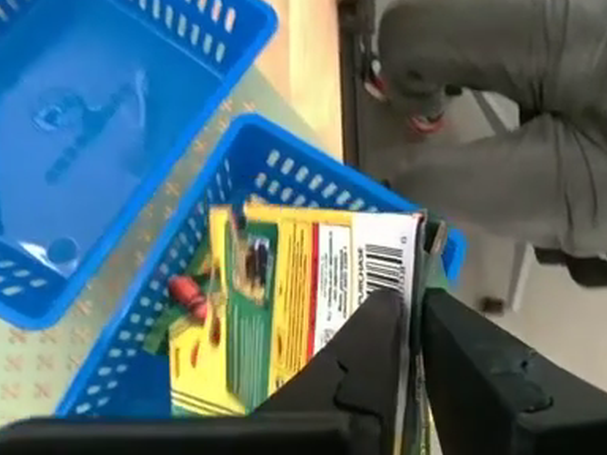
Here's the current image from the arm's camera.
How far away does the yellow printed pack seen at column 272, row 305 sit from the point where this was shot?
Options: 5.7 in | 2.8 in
5.7 in
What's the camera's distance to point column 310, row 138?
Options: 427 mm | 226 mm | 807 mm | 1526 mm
427 mm
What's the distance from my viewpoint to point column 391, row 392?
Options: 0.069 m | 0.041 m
0.069 m
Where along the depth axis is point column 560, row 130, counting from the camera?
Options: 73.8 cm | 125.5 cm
73.8 cm
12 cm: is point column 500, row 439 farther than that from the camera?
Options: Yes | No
No
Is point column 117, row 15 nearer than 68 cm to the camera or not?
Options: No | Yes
Yes
